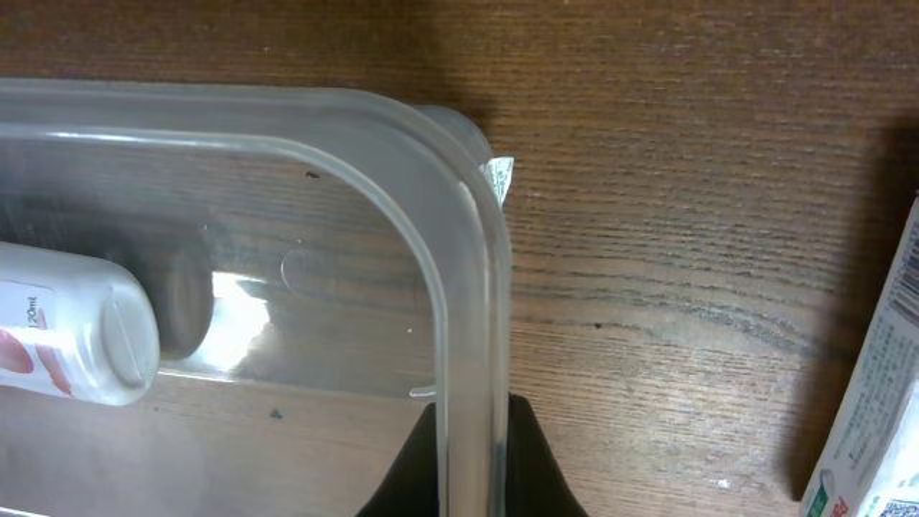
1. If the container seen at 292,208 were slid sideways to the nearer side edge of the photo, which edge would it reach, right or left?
left
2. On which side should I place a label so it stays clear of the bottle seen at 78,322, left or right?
right
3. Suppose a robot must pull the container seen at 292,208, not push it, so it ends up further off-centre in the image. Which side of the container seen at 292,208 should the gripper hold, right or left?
left
